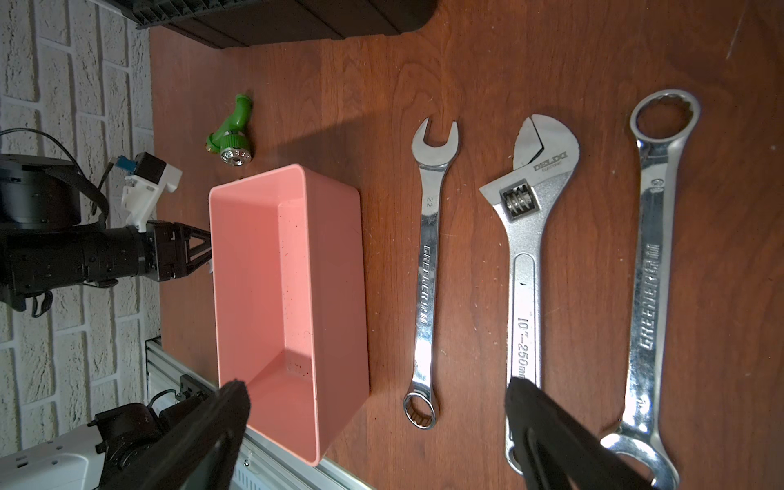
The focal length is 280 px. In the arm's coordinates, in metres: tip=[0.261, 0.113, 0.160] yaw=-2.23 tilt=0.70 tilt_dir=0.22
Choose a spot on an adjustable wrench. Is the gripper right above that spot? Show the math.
Adjustable wrench: at (521, 196)
Going straight down, the gripper lands at: (486, 303)
Gap right in the picture ≈ 0.025 m
Gap up in the picture ≈ 0.077 m
Picture right, in the arm's axes = (cos(yaw), sin(yaw)) = (cos(-2.23), sin(-2.23)) = (-0.612, -0.790)
Picture up, in the arm's axes = (-sin(yaw), cos(yaw)) = (0.790, -0.612)
Move = gap right × picture right + gap up × picture up = 0.025 × (-0.612, -0.790) + 0.077 × (0.790, -0.612) = (0.046, -0.067) m
New position = tip + move = (0.261, 0.113) + (0.046, -0.067) = (0.307, 0.046) m
Length of the move = √(0.046² + (-0.067)²) = 0.081 m
Lined up (within 0.02 m)? 0.081 ≥ 0.02, so no
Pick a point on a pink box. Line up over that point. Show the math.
Pink box: at (284, 217)
Going straight down, the gripper lands at: (486, 303)
Gap right in the picture ≈ -0.251 m
Gap up in the picture ≈ 0.070 m
Picture right, in the arm's axes = (cos(yaw), sin(yaw)) = (cos(-2.23), sin(-2.23)) = (-0.612, -0.790)
Picture up, in the arm's axes = (-sin(yaw), cos(yaw)) = (0.790, -0.612)
Move = gap right × picture right + gap up × picture up = -0.251 × (-0.612, -0.790) + 0.070 × (0.790, -0.612) = (0.209, 0.155) m
New position = tip + move = (0.261, 0.113) + (0.209, 0.155) = (0.470, 0.268) m
Length of the move = √(0.209² + 0.155²) = 0.260 m
Lined up to begin with (within 0.02 m)? 0.260 ≥ 0.02, so no
